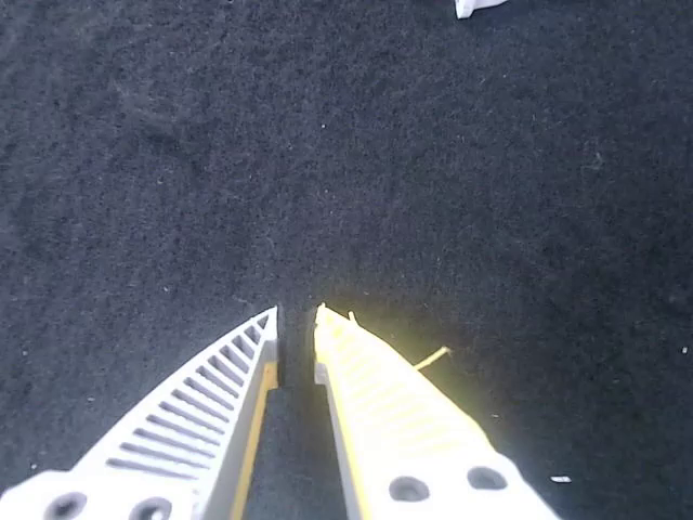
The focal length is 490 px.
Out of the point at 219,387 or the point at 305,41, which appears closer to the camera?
the point at 219,387

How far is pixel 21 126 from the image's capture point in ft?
0.526

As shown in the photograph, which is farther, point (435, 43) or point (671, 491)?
point (435, 43)

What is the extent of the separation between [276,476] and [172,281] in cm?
6.1

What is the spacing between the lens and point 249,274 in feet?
0.469

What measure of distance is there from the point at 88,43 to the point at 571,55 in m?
0.157

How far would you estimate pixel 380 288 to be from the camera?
0.457ft

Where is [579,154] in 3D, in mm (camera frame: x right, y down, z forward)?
(72, -29, 144)

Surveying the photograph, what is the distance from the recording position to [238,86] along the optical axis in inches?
6.23

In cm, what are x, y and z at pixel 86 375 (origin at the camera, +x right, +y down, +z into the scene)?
(-7.0, 3.4, 14.0)

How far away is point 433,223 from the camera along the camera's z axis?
143 millimetres

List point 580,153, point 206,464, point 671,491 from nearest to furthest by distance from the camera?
point 206,464
point 671,491
point 580,153

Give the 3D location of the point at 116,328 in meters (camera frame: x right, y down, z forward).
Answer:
(-0.063, 0.022, 0.142)

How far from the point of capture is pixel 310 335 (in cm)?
13.7

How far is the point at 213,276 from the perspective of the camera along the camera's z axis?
0.472ft

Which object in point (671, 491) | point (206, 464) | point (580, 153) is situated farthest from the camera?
point (580, 153)

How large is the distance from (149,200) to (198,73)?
4.5 centimetres

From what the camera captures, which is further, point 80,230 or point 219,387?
point 80,230

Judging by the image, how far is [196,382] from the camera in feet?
0.321

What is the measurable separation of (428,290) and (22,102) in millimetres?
144

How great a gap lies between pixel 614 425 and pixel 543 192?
6.5cm

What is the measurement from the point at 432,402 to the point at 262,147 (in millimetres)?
95

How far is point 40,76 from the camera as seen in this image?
16.4cm
